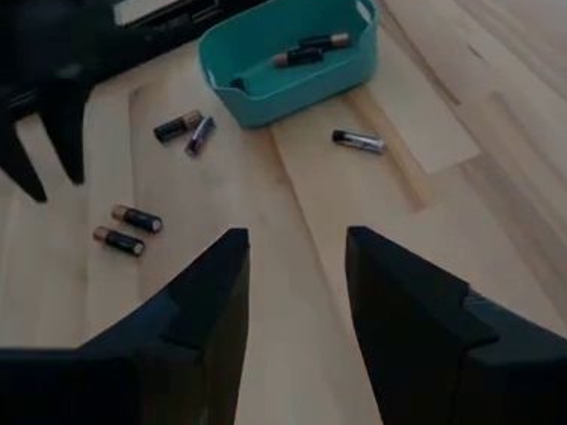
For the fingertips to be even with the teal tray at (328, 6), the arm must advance 39 cm.
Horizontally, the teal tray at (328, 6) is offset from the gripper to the right.
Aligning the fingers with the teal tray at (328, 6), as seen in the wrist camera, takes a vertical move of 3 cm up.
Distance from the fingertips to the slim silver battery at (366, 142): 29 cm.
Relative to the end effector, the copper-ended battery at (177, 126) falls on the left.
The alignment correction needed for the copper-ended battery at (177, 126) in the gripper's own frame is 8 cm left and 8 cm down.
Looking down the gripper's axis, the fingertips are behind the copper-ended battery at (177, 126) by 36 cm.
